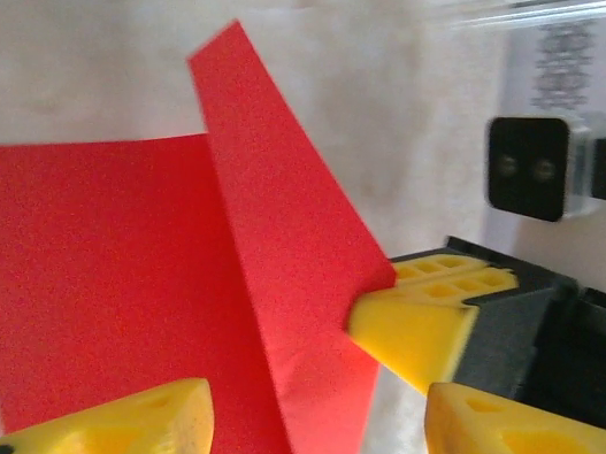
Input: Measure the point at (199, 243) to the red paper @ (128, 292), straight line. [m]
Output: around 0.035 m
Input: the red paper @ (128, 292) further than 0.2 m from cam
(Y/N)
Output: N
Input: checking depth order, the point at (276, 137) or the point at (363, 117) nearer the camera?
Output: the point at (276, 137)
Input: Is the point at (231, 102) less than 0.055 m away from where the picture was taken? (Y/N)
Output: N
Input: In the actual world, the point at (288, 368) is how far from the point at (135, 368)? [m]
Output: around 0.068 m
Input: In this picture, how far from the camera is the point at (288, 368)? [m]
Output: around 0.143 m
